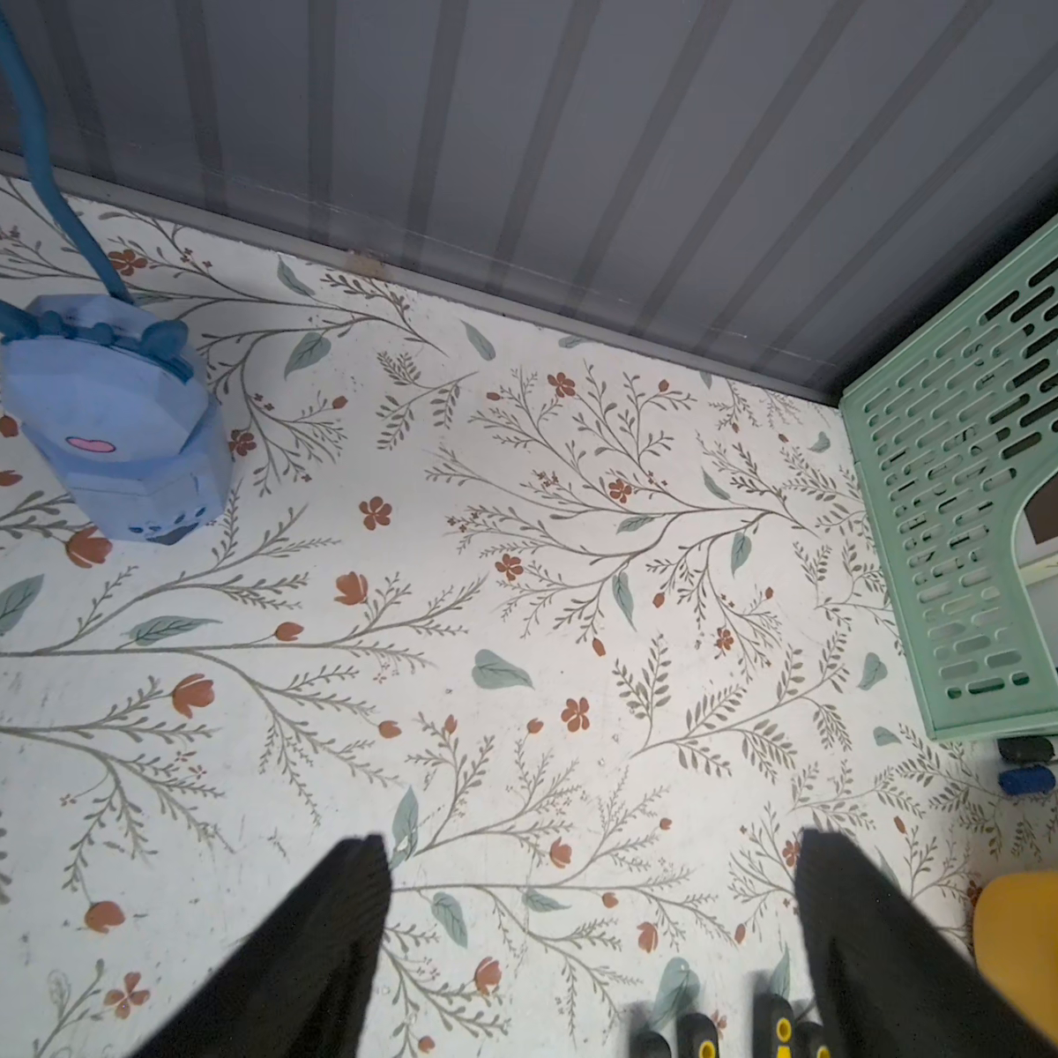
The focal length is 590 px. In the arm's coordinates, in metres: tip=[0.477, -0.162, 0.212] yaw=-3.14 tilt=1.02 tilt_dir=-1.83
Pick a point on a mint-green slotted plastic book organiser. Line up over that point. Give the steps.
Mint-green slotted plastic book organiser: pixel (1011, 380)
Spot straight below the gripper: (410, 867)
Gap right in the image: about 0.304 m
Gap up in the image: about 0.244 m
Image right, in the arm's axes = (cos(yaw), sin(yaw)) = (cos(-3.14), sin(-3.14)) = (-1.000, -0.002)
Image up, in the arm's axes = (-sin(yaw), cos(yaw)) = (0.002, -1.000)
Move = gap right * image right + gap up * image up = 0.304 * (-1.000, -0.002) + 0.244 * (0.002, -1.000) = (-0.304, -0.245) m
Goal = tip + move = (0.477, -0.162) + (-0.304, -0.245) = (0.173, -0.407) m
Distance to move = sqrt((-0.304)^2 + (-0.245)^2) = 0.390 m
Lined up before moving (within 0.02 m)? 0.390 >= 0.02, so no
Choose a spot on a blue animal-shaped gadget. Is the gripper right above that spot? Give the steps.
Blue animal-shaped gadget: pixel (100, 368)
Spot straight below the gripper: (410, 867)
Gap right in the image: about -0.126 m
Gap up in the image: about 0.127 m
Image right, in the arm's axes = (cos(yaw), sin(yaw)) = (cos(-3.14), sin(-3.14)) = (-1.000, -0.002)
Image up, in the arm's axes = (-sin(yaw), cos(yaw)) = (0.002, -1.000)
Move = gap right * image right + gap up * image up = -0.126 * (-1.000, -0.002) + 0.127 * (0.002, -1.000) = (0.126, -0.127) m
Goal = tip + move = (0.477, -0.162) + (0.126, -0.127) = (0.603, -0.289) m
Distance to move = sqrt(0.126^2 + (-0.127)^2) = 0.179 m
Lined up (within 0.02 m)? 0.179 >= 0.02, so no
